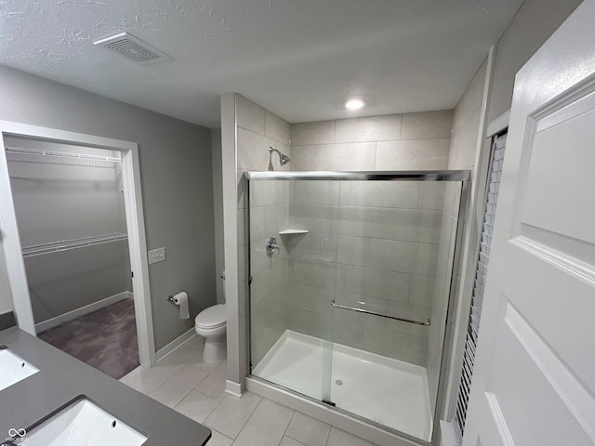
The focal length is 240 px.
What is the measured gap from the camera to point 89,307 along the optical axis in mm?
3256

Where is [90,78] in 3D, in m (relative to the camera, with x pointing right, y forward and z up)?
(-1.27, 1.45, 0.88)

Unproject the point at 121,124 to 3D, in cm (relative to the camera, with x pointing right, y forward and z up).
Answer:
(-141, 190, 79)

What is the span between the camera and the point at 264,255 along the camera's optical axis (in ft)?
7.26

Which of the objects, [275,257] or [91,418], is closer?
[91,418]

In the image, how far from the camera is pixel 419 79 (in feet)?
4.60

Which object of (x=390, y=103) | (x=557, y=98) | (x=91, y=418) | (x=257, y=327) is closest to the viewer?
(x=557, y=98)

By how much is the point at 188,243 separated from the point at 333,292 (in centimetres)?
166

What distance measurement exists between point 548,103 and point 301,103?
1615 mm

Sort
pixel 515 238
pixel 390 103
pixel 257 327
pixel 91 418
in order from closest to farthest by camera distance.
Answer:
1. pixel 515 238
2. pixel 91 418
3. pixel 390 103
4. pixel 257 327

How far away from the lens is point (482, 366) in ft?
2.28

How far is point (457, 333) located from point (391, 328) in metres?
1.12

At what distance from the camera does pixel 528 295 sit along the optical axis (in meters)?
0.49

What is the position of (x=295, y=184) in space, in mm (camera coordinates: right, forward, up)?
(-22, 2260, 368)

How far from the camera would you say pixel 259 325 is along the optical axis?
7.40 ft

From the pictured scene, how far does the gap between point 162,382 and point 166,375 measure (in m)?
0.07

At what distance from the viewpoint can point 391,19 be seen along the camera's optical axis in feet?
2.94

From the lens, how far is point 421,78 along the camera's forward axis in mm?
1391

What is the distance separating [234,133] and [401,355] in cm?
250

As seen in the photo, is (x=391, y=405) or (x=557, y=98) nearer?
(x=557, y=98)

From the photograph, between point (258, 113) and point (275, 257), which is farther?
point (275, 257)

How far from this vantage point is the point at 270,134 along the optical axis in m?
2.13

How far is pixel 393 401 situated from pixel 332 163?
2159mm
